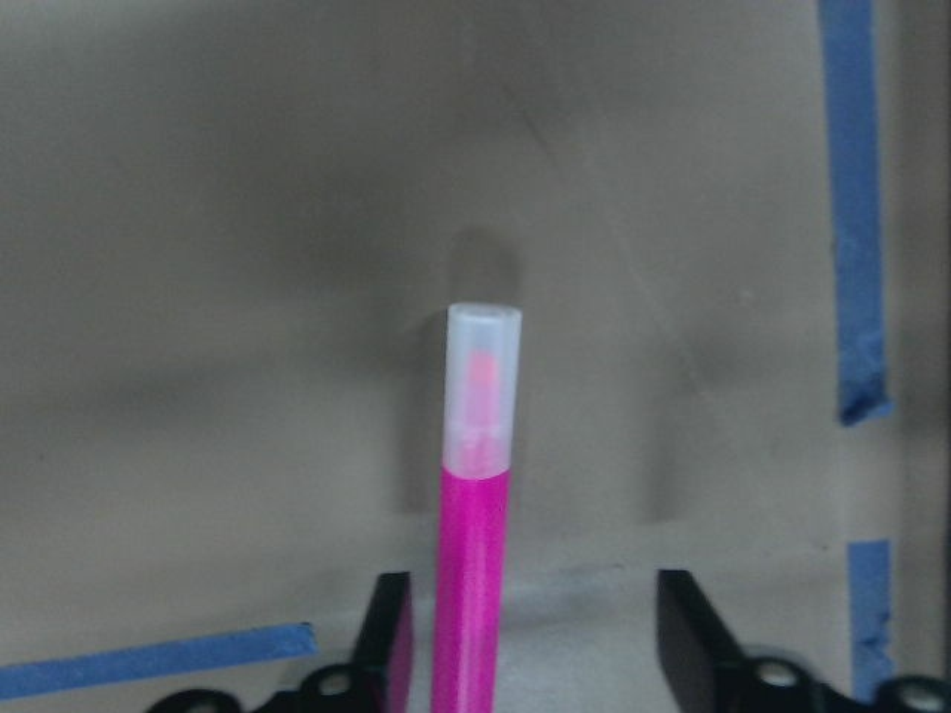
The magenta pen at (483,333) on the left side of the tool? True or false? true
